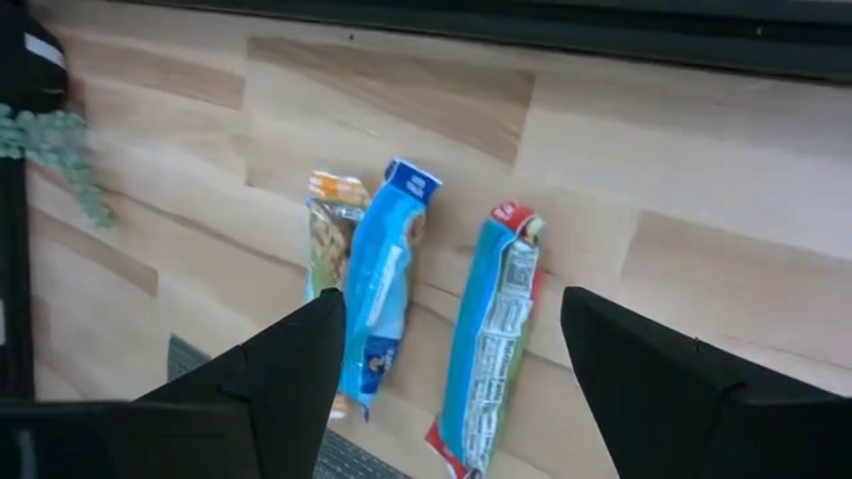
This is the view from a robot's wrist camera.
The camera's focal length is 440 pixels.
How far left or right, up or down, and forward or back must the fingertips move to reach the small green plant near (43, 137) (centimeters)? 29.9 to the left; 1.2 up; 23.5 forward
